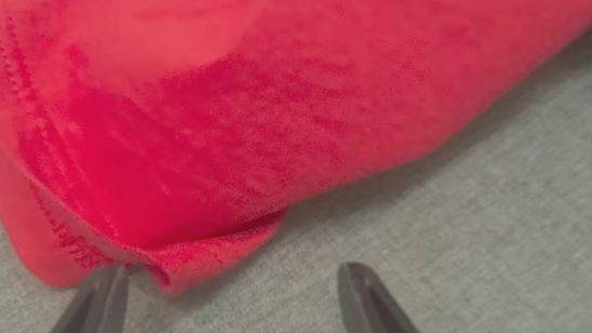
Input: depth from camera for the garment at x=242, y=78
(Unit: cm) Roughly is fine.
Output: 11 cm.
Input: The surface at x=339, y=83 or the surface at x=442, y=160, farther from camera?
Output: The surface at x=442, y=160.
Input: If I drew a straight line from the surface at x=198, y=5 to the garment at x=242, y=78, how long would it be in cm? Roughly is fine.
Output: 3 cm.
